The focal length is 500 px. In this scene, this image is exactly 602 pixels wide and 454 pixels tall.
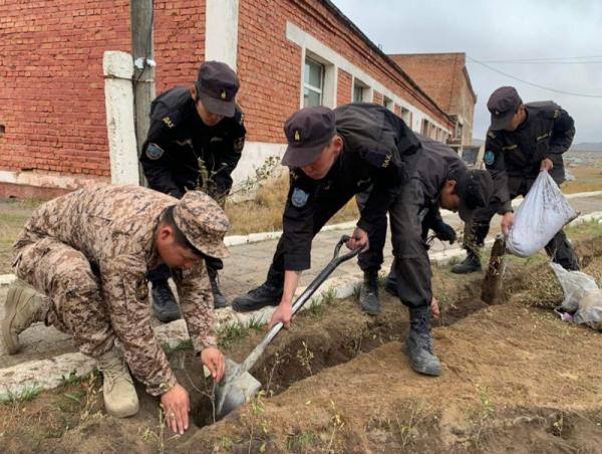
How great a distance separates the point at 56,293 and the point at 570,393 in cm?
263

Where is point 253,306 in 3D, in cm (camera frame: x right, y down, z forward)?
(-32, 53, 331)

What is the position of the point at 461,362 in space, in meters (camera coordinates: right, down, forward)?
(0.97, 0.82, 3.01)

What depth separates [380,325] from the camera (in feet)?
12.0

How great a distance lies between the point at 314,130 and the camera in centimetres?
238

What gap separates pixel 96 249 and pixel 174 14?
570cm

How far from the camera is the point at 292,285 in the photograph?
2.70 meters

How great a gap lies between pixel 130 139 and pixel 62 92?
330cm

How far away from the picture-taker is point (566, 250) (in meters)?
4.31

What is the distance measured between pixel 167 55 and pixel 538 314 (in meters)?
5.78

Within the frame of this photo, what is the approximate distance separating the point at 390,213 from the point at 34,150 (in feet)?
24.2

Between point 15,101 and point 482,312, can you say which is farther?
point 15,101

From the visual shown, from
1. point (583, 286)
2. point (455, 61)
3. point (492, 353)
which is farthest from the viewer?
point (455, 61)

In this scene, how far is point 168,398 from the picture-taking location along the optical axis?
218 centimetres

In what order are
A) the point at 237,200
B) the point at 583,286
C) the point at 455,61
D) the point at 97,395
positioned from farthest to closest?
1. the point at 455,61
2. the point at 237,200
3. the point at 583,286
4. the point at 97,395

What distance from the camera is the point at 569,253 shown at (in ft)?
14.2

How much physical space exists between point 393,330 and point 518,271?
1.94 metres

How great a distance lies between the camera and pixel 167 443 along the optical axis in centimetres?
212

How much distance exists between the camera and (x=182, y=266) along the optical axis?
2127mm

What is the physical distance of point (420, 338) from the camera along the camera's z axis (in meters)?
2.99

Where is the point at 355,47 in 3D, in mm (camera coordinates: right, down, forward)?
(1341, -4393, 12172)

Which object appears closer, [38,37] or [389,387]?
[389,387]

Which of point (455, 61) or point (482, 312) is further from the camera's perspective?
point (455, 61)
